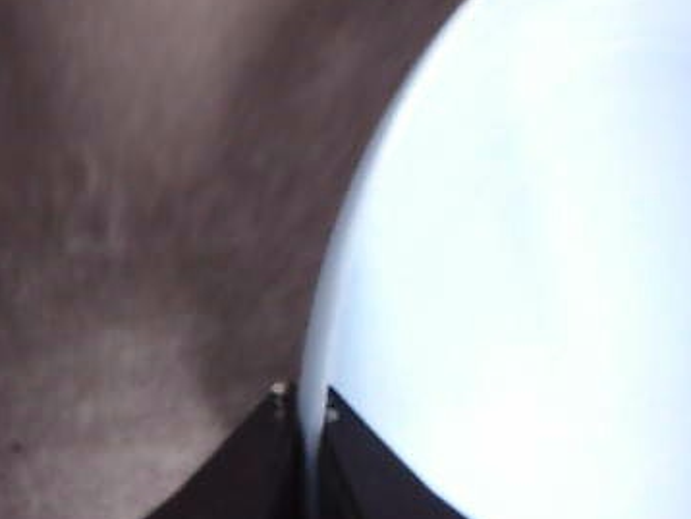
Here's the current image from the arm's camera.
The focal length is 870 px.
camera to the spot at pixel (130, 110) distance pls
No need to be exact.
18 cm
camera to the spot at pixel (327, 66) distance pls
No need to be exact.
20 cm
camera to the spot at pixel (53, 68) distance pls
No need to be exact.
18 cm
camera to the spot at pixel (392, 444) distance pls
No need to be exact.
15 cm
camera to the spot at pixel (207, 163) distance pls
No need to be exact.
19 cm
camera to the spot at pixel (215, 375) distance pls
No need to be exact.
19 cm
